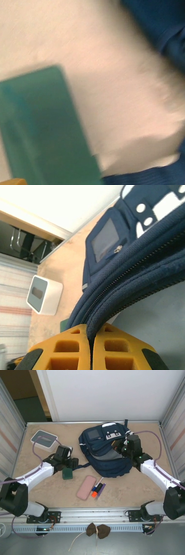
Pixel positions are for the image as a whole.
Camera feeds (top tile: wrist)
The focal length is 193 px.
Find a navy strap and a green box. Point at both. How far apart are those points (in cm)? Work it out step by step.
Navy strap: at (154, 180), depth ≈ 17.2 cm
Green box: at (46, 156), depth ≈ 16.1 cm
Difference across the image ≈ 9.7 cm
Depth difference = 17.2 - 16.1 = 1.1 cm
Distance = sqrt(difference across the image^2 + depth difference^2) = sqrt(9.7^2 + 1.1^2) = 9.8 cm
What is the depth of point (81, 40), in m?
0.211
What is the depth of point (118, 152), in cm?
18.8
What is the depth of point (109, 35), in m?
0.214
